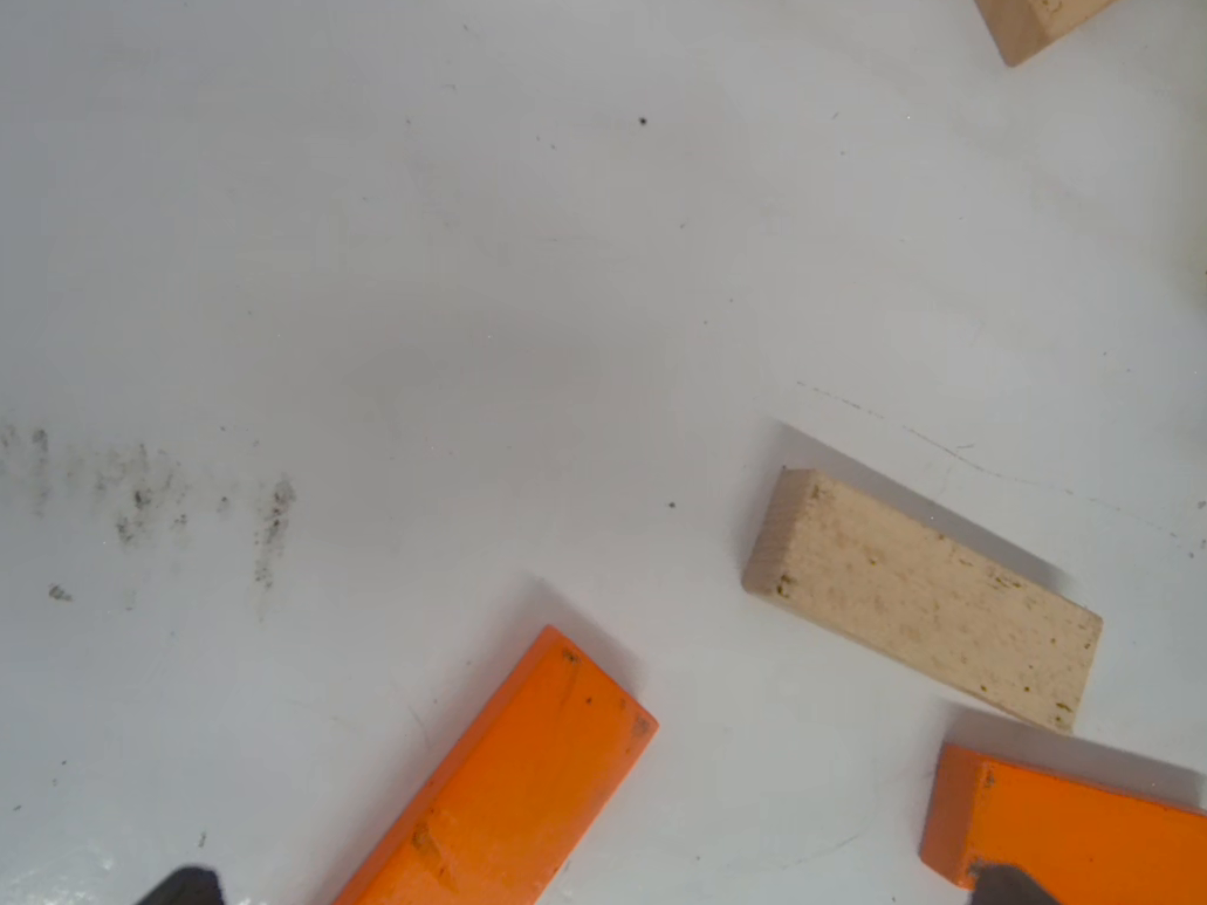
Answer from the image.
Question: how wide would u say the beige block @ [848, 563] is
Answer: approximately 0.029 meters

